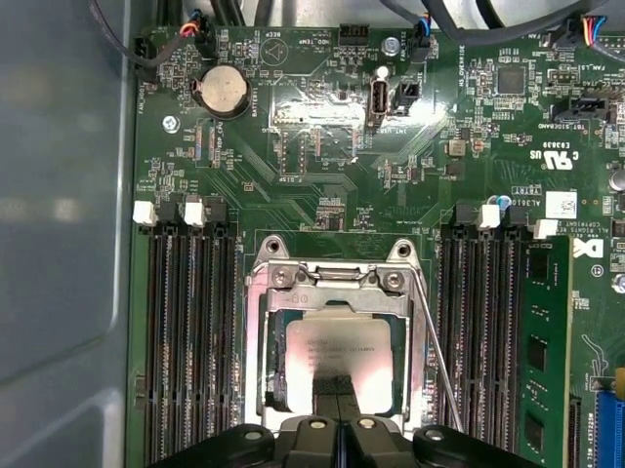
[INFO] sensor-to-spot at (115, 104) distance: 15.9 centimetres
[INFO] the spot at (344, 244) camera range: 16.6 centimetres
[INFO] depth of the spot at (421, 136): 16.6 centimetres
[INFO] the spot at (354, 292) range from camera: 15.9 centimetres
